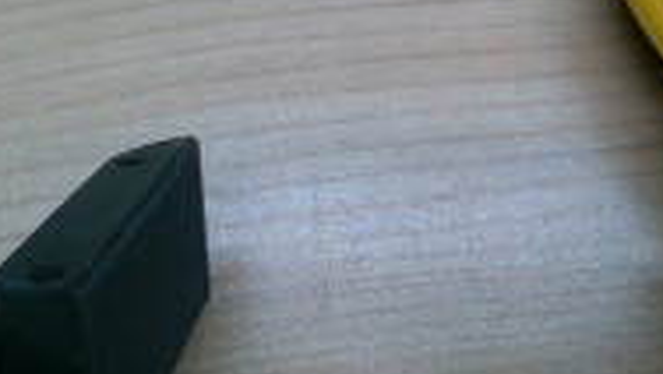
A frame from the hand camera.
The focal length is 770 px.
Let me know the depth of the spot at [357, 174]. 119 mm.
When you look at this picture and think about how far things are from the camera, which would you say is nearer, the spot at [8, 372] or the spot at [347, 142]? The spot at [8, 372].
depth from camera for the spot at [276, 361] 107 mm.
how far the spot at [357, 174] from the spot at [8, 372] 63 mm.
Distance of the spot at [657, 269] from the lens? 111 mm.
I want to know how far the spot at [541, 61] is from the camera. 127 mm.
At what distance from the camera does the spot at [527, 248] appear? 113 mm.
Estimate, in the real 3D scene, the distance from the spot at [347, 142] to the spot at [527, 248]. 32 mm.
